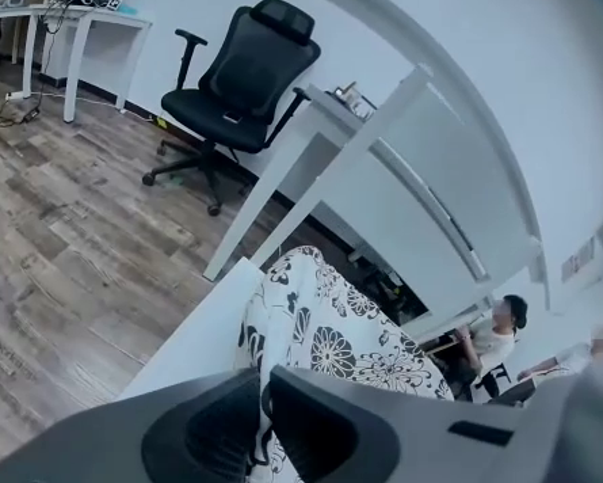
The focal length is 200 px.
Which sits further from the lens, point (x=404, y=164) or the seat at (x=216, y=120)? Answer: seat at (x=216, y=120)
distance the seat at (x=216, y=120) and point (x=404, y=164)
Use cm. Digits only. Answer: 83.4
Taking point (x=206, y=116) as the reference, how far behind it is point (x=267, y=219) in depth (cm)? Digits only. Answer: 55.7
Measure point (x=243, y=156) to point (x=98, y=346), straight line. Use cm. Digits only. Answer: 137.6
